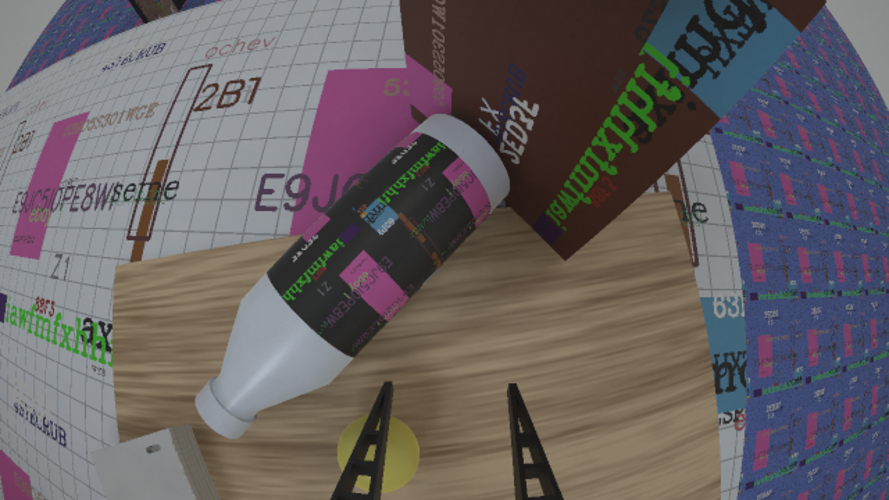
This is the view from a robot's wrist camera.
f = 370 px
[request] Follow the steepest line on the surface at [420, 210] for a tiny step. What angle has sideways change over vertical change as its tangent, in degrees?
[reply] 67
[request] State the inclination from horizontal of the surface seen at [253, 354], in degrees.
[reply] 24
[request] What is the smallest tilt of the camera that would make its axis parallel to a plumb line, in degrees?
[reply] 17
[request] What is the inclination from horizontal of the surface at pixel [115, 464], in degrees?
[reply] 0
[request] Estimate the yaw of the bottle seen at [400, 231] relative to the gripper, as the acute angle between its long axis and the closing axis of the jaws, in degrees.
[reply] 49
